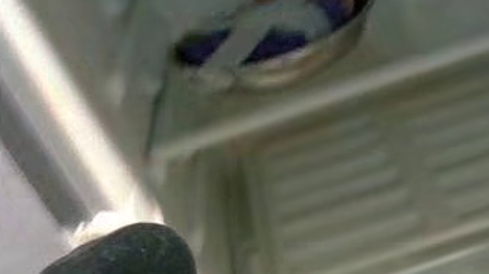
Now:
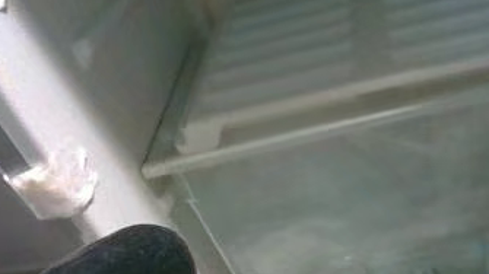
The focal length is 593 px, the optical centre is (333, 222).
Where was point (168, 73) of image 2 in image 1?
[230, 224]
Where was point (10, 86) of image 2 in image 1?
out of view
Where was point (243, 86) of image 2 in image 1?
[316, 238]
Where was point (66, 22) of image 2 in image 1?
[184, 217]
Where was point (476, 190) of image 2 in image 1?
out of view
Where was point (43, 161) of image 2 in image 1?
out of view
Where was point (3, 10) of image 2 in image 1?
hidden
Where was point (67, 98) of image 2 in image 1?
out of view
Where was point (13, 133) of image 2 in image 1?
out of view
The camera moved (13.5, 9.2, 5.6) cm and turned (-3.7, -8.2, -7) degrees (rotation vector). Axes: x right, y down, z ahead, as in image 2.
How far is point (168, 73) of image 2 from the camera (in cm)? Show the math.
Match in image 1: (230, 224)
Lens distortion: small
Without the rotation = (230, 224) rotated by (3.7, 8.2, 7) degrees = (318, 179)
Parallax in x = 318 - 168 = 150 px
Pixels from centre = 318 - 333 = -15 px
Depth = (focal length * move right - pixels from centre * move ahead) / parallax = (593 * 13.5 - (-15) * 5.6) / 150 = (8005.5 - (-84)) / 150 = 8089.5 / 150 = 53.9 cm
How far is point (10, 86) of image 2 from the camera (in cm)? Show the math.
Match in image 1: out of view, so can't triangulate
Depth ≈ 33.0 cm
